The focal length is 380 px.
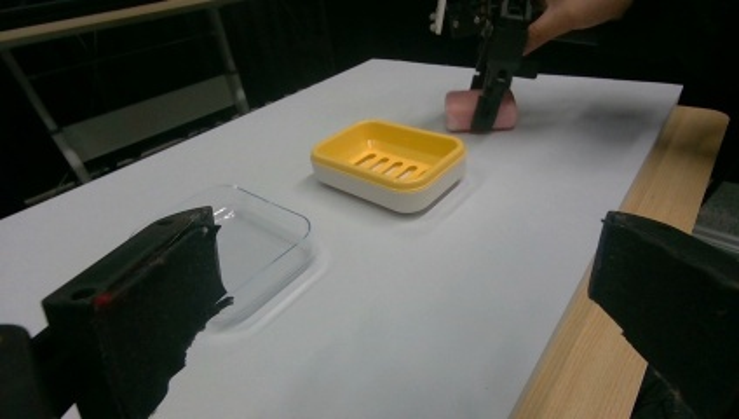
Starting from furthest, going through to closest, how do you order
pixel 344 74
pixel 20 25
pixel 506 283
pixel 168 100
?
pixel 168 100, pixel 20 25, pixel 344 74, pixel 506 283

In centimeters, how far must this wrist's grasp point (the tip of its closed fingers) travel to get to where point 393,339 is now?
13.2

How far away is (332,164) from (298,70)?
75.79 inches

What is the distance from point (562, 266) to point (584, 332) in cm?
5.1

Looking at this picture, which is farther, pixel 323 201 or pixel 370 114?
pixel 370 114

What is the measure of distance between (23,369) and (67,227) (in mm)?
420

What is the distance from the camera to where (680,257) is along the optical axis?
67 mm

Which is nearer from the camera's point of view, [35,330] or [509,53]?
[35,330]

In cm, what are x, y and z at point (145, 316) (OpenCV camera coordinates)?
(-3.8, 1.8, 6.4)

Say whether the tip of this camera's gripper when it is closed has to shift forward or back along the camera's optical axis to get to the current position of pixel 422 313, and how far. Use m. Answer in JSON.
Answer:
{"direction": "forward", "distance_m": 0.125}

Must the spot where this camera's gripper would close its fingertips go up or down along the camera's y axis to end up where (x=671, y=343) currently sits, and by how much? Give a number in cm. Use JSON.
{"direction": "down", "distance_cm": 1.7}

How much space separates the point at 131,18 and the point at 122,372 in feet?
5.38

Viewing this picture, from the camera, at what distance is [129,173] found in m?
0.46

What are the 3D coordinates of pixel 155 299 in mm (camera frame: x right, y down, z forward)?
(-38, 16, 66)

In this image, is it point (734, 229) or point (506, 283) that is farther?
point (734, 229)

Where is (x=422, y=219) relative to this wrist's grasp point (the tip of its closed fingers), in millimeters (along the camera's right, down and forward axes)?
(35, 0, 204)

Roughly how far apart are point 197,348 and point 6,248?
274 mm

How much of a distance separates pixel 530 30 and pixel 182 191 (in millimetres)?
388

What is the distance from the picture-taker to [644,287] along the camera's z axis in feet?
0.25

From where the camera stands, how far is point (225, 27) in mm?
1840

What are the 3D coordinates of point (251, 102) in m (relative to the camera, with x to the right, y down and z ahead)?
(-0.642, -0.586, 2.057)

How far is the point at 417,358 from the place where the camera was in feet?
0.70

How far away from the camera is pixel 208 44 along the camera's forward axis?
6.004 feet

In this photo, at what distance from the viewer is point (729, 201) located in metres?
1.24

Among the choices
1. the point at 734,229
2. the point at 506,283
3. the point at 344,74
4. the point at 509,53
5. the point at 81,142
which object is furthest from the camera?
the point at 81,142

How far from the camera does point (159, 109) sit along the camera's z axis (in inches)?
69.11

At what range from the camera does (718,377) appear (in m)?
0.06
